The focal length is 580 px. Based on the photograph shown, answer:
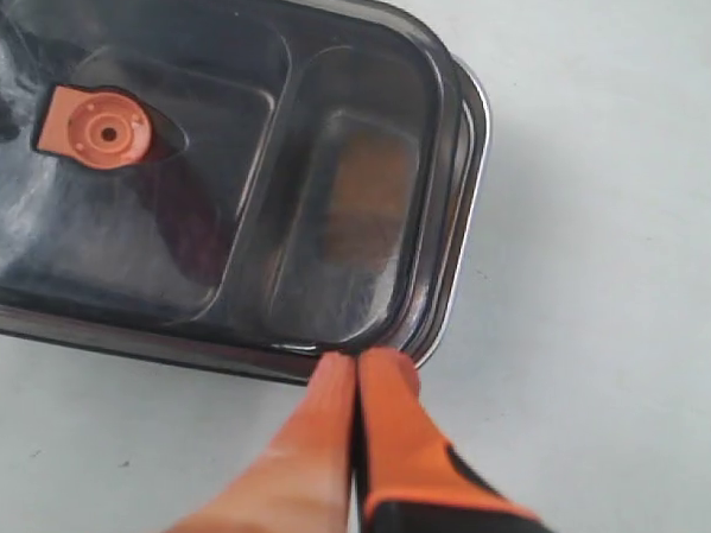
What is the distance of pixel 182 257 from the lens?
0.282m

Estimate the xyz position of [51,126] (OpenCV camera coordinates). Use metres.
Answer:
(-0.109, -0.050, 0.210)

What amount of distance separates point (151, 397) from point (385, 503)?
0.233 m

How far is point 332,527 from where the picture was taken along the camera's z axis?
64mm

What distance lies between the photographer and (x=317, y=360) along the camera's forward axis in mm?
234

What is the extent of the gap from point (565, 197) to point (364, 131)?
111mm

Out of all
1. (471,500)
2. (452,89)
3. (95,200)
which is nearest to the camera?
(471,500)

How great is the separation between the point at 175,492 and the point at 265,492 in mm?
226

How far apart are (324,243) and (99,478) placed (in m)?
0.148

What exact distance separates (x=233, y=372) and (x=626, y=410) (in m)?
0.194

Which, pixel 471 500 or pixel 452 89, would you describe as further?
pixel 452 89

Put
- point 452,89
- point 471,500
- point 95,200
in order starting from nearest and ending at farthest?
point 471,500
point 452,89
point 95,200

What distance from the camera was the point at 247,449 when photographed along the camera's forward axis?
0.277 m

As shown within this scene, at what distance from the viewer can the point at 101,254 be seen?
283 mm

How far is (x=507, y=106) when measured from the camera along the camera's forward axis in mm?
313

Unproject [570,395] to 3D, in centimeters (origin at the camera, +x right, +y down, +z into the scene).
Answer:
(10.5, 6.3, 29.1)

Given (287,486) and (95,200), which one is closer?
(287,486)

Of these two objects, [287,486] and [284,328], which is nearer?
[287,486]

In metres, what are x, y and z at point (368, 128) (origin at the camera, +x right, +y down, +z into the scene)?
(0.007, -0.072, 0.304)

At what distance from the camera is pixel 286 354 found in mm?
232

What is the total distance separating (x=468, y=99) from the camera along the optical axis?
0.242m

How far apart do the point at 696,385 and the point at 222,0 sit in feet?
0.945

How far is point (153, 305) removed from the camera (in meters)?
0.279
